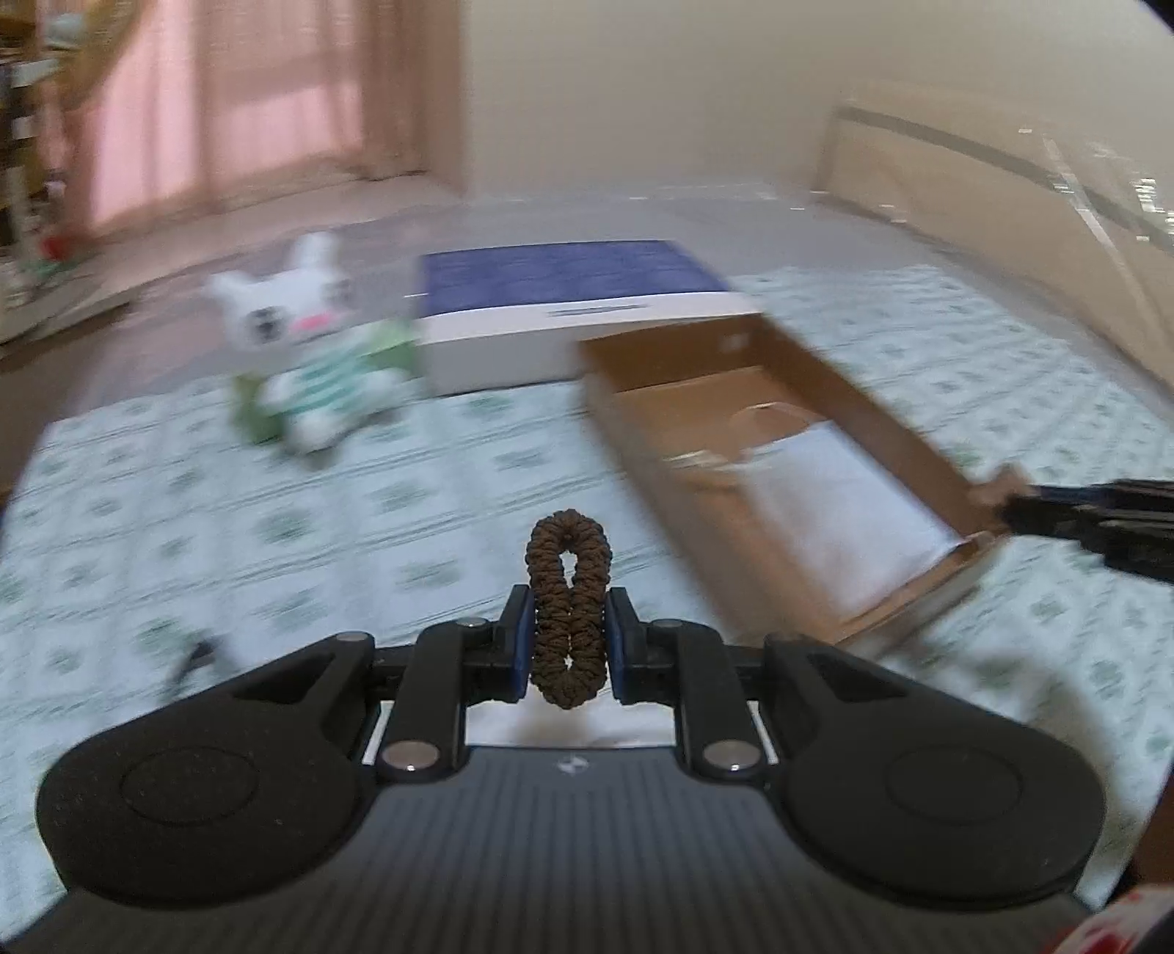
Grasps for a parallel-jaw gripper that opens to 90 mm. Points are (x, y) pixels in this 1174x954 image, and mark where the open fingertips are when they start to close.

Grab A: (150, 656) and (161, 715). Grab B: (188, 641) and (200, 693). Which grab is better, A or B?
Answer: B

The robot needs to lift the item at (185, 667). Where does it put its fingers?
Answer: [[195, 630], [219, 693]]

